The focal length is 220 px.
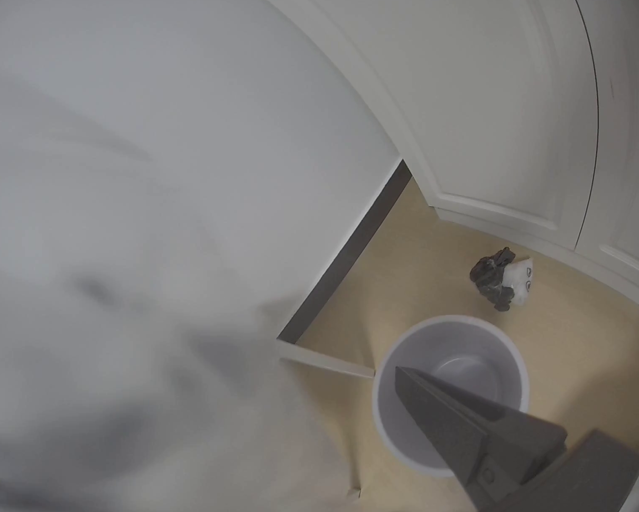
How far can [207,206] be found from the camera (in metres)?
0.493

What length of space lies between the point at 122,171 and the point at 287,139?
0.421 m

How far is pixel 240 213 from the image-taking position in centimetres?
54.4

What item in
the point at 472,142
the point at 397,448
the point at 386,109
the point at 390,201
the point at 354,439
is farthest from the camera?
the point at 390,201

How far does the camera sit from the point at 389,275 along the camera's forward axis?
2.271ft

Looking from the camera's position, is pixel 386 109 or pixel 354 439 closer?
pixel 386 109

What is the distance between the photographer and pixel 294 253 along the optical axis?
67.5 centimetres

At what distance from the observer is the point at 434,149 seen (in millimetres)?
396

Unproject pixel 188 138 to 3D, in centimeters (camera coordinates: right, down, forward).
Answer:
(-29.6, -27.9, 41.4)

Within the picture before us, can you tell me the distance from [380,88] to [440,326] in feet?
1.365

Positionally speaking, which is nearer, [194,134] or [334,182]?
[194,134]

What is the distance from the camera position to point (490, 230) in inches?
19.96

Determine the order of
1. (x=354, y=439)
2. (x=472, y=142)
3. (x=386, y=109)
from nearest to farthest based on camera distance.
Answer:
(x=472, y=142) → (x=386, y=109) → (x=354, y=439)

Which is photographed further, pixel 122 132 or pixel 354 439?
pixel 354 439

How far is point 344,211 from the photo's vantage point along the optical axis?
28.29 inches

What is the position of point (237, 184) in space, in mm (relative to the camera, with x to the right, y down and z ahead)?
(-205, -184, 515)

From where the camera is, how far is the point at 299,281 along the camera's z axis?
724 mm

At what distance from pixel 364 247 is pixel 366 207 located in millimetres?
149

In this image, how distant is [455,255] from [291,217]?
483mm

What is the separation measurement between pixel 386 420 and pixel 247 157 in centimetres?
62.3

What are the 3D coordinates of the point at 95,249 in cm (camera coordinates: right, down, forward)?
(-53.8, -2.1, 36.0)

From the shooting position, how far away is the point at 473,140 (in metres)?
0.311

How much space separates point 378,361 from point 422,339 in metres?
0.269
